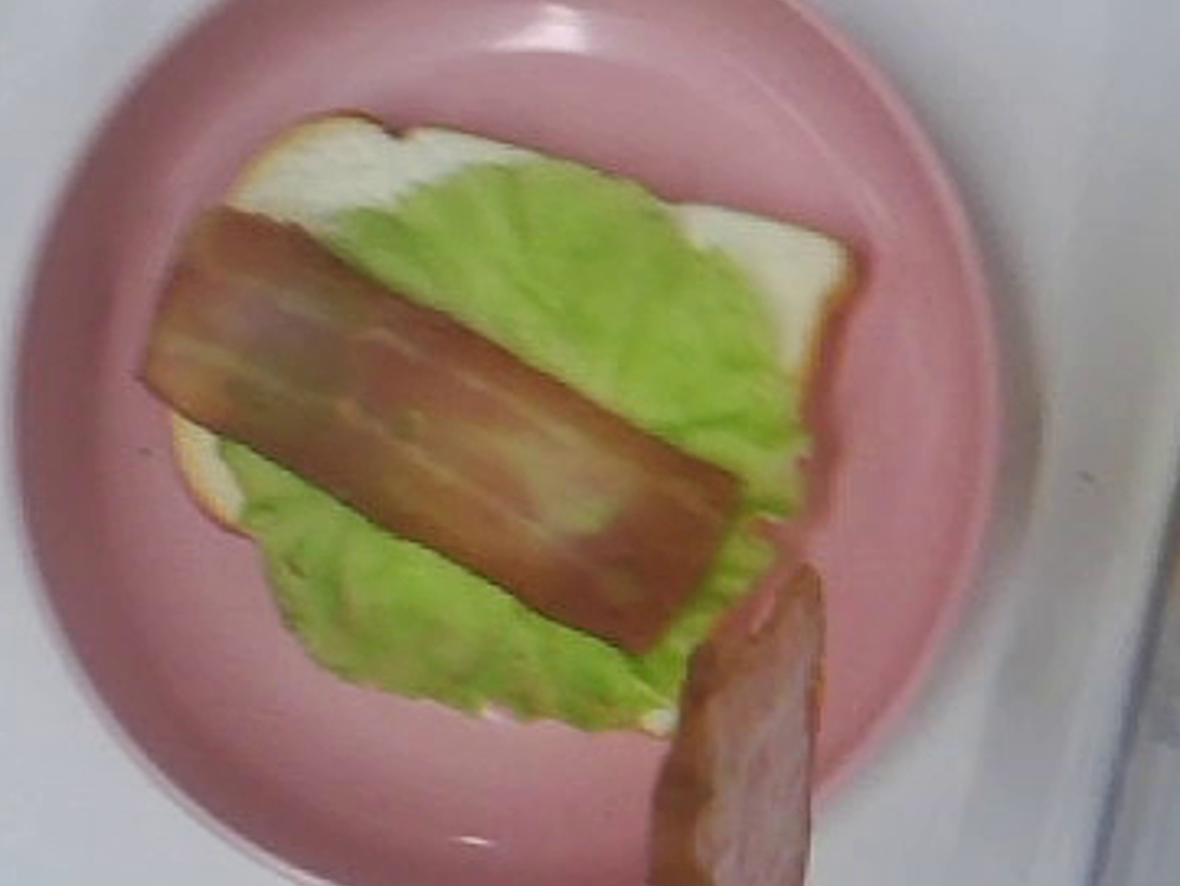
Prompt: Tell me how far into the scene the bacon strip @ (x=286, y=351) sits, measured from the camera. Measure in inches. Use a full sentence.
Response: The bacon strip @ (x=286, y=351) is at a depth of 13.1 in.

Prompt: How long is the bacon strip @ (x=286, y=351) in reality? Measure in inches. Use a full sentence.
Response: The physical length of the bacon strip @ (x=286, y=351) comes to roughly 5.0 in.

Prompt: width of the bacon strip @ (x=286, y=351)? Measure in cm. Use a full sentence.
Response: The estimated width of the bacon strip @ (x=286, y=351) is 4.4 cm.

